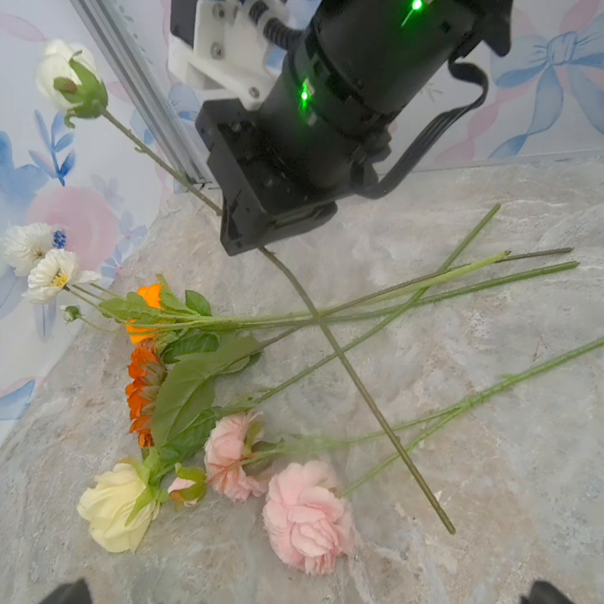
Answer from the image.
[request] Hey, how wide's the pink bloom at (308, 521)? Answer in centimeters. A rough figure will do.
[reply] 6
